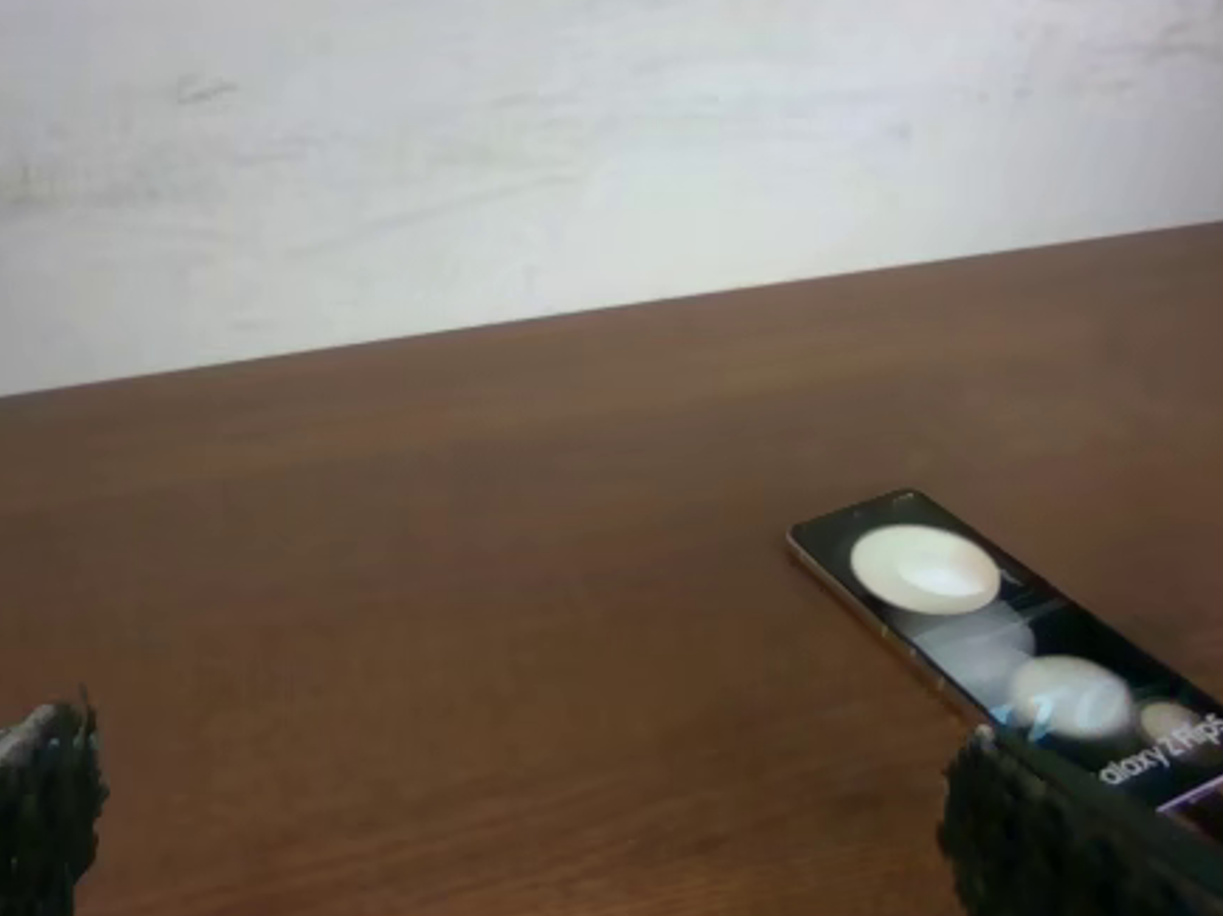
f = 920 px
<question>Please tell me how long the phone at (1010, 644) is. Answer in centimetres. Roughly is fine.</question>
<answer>Approx. 17 cm</answer>
